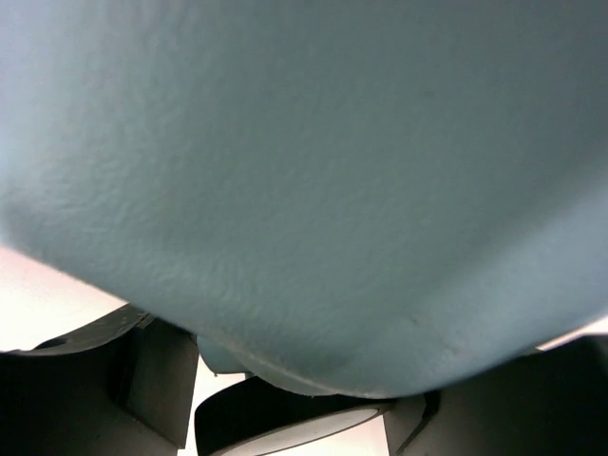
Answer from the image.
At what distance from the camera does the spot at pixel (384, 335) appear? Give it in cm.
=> ~6.6 centimetres
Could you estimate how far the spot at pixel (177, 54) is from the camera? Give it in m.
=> ~0.047 metres
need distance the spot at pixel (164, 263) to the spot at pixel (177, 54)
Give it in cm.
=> ~3.3 centimetres
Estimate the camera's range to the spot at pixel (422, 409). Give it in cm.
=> ~7.9 centimetres
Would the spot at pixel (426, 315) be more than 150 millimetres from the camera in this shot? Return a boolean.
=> false
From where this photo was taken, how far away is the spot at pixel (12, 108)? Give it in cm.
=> ~4.9 centimetres
